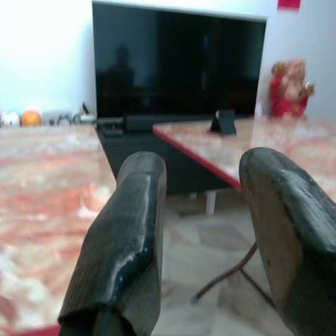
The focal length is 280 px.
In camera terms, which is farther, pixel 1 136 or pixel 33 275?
pixel 1 136

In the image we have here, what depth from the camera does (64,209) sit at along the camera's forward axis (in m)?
0.437

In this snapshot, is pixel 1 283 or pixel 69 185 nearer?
pixel 1 283

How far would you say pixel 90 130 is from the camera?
947 mm

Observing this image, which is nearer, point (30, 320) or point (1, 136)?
point (30, 320)

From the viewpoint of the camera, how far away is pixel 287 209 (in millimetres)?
64

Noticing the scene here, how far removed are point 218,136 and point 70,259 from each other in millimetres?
676

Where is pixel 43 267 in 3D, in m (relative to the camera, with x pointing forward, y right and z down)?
(0.314, -0.139, 0.112)

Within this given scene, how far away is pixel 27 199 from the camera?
464 millimetres

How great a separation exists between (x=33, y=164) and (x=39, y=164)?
0.012m

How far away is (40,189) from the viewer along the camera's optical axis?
497 millimetres

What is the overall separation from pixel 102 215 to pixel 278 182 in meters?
0.048

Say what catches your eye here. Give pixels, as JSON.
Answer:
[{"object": "dark television", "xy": [177, 66]}]

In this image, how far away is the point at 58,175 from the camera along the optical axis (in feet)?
1.859

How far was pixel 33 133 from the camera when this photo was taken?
2.953 ft

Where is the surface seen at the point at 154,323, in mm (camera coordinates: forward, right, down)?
(86, -4, 47)

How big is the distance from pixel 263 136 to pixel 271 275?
0.918 meters

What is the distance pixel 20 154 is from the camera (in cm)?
68.9
